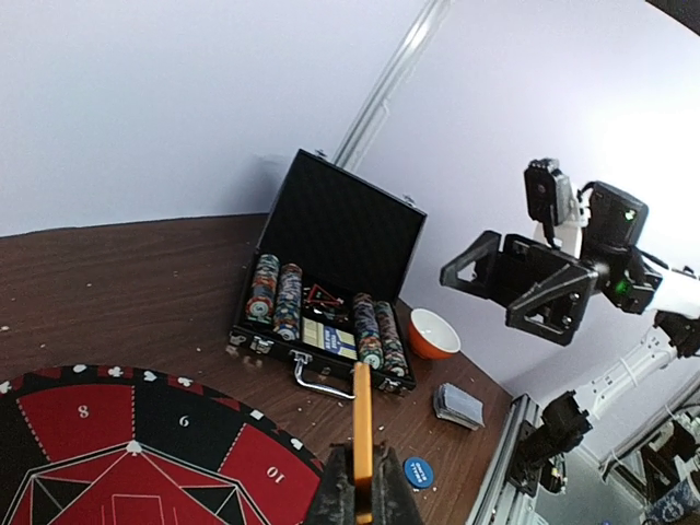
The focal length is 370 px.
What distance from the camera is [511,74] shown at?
0.70 m

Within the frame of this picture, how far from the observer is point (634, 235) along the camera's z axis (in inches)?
12.18

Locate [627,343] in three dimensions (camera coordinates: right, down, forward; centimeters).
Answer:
(58.3, 15.3, 64.9)

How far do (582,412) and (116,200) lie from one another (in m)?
0.84

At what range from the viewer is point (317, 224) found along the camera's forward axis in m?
0.68

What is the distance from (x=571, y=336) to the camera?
0.26 metres

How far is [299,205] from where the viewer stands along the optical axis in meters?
0.67

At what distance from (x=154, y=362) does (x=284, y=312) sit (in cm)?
20.4

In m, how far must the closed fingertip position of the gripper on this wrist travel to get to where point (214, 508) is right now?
0.29

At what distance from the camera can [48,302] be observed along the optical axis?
1.116 feet

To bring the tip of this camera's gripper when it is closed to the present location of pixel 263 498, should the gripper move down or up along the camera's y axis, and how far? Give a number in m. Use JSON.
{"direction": "down", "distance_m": 0.176}

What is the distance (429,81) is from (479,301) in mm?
543

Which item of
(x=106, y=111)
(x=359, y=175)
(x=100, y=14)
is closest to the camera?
(x=100, y=14)

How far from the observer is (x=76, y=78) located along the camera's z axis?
1.090ft

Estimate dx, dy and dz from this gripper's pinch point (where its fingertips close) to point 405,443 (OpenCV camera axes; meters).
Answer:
(0.063, 0.190, 0.392)

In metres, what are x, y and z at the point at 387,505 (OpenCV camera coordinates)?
(0.005, 0.046, 0.063)

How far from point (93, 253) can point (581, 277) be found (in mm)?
600

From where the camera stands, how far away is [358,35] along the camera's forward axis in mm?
681

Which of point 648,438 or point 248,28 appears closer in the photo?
point 248,28

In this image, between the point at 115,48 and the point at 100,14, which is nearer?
the point at 100,14

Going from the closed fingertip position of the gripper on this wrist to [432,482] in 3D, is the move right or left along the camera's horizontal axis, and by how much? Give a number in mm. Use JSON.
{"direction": "right", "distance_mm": 98}

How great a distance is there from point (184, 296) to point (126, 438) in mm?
245

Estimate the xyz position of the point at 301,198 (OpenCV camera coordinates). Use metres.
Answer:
(-0.110, -0.140, 0.666)

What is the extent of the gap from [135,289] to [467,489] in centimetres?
55.5

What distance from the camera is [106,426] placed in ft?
0.93

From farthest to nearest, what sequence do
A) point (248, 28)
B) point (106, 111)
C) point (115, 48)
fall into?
point (248, 28) > point (106, 111) > point (115, 48)

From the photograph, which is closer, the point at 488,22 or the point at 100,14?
the point at 100,14
